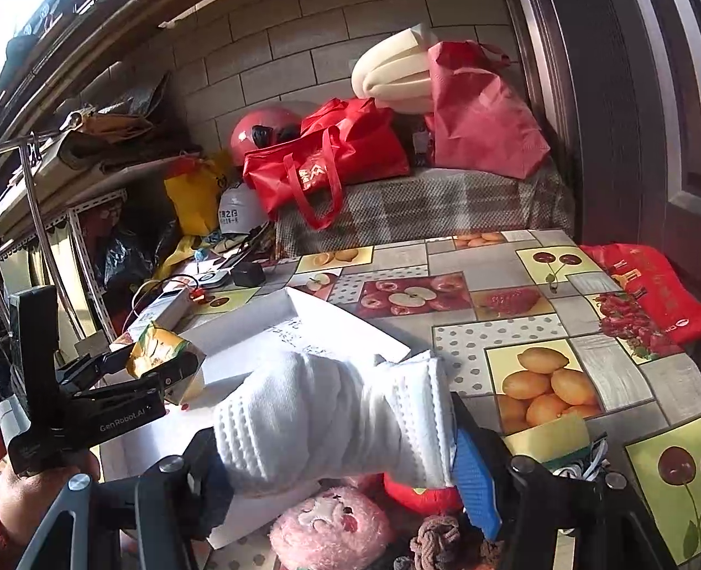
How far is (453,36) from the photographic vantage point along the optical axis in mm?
832

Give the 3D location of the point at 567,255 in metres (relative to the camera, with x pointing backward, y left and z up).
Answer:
(-0.484, -0.361, 0.055)

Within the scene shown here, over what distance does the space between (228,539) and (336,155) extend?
28.80 inches

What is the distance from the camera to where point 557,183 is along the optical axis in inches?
24.44

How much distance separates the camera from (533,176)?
0.62 meters

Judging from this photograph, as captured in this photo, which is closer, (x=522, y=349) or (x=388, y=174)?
(x=522, y=349)

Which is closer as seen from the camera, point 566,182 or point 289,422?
point 289,422

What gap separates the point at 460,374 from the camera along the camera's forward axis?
1.050 ft

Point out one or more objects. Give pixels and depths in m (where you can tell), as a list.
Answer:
- white knitted cloth (328, 420): 0.096 m
- red apple-shaped plush (422, 497): 0.170 m
- pink plush toy (330, 533): 0.152 m
- knotted grey-brown cord (422, 553)

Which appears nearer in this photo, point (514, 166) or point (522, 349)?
point (522, 349)

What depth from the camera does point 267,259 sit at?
963mm

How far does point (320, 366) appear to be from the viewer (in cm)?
10.4

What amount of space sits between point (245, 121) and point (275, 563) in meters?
1.02

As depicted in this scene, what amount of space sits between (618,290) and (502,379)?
0.831 feet

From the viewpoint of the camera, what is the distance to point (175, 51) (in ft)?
3.25

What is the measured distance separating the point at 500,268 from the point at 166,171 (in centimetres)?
98.8

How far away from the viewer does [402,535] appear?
0.18 metres

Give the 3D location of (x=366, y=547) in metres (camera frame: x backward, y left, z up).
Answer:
(-0.148, -0.010, -0.145)
